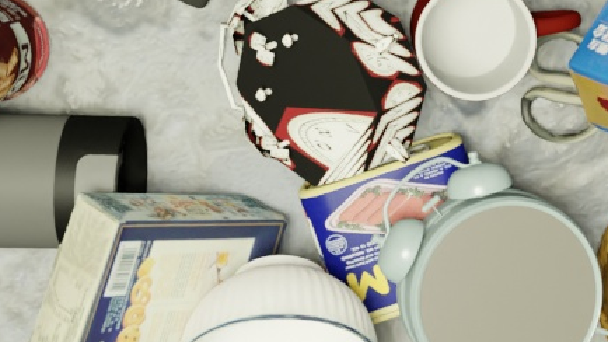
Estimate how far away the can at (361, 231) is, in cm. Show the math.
Edges: (309, 221), (474, 157)
Physical span ~ 11.4 cm
Span in pixels = sqrt((474 - 309)**2 + (221 - 157)**2) = 177 px
Focal length ~ 1290 px
Depth = focal length * physical span / span in pixels = 1290 * 11.4 / 177 = 83.1 cm
